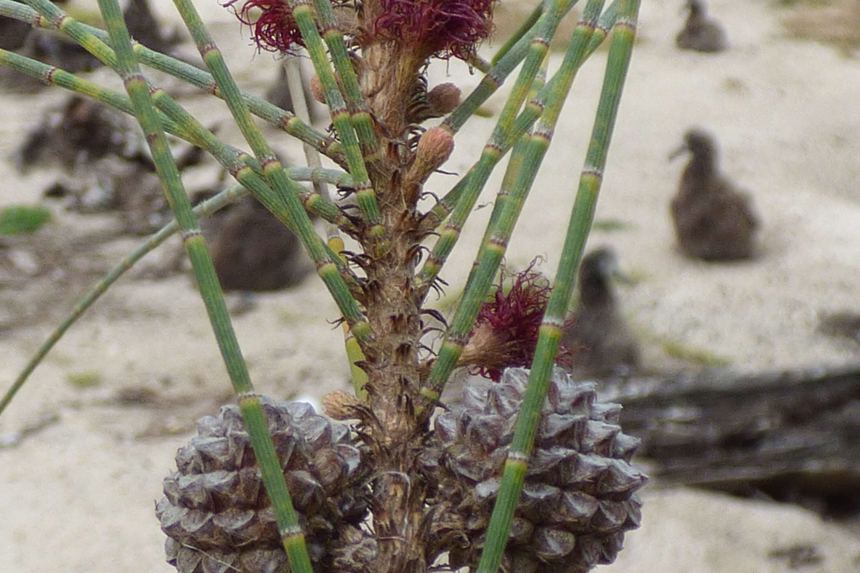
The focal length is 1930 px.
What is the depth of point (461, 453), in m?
0.153
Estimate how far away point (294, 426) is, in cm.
15.6
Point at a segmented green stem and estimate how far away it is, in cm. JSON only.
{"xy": [520, 93], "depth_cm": 16.0}
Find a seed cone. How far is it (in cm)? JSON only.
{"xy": [553, 483], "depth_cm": 15.4}
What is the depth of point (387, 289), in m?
0.161
